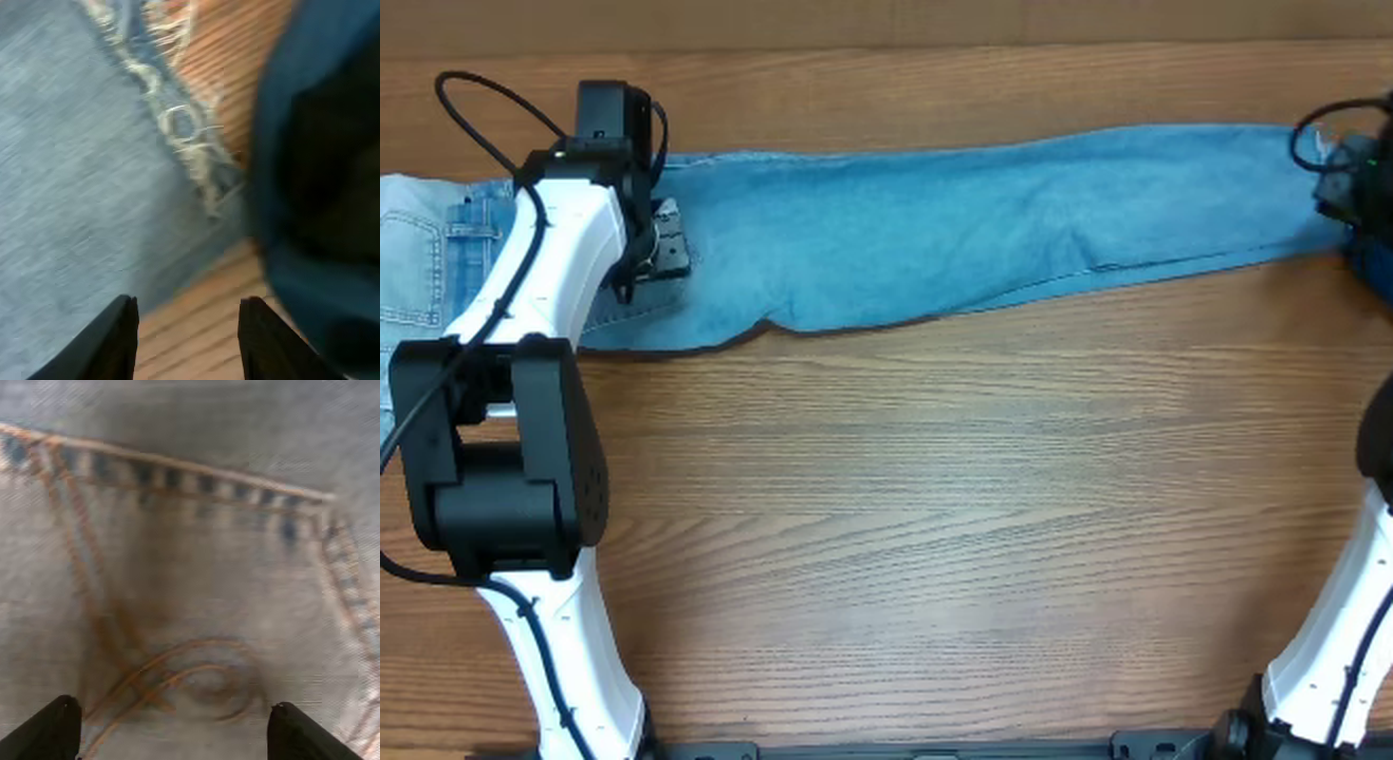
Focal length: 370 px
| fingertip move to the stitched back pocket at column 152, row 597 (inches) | 0.2 left, 1.0 up and 0.7 forward |
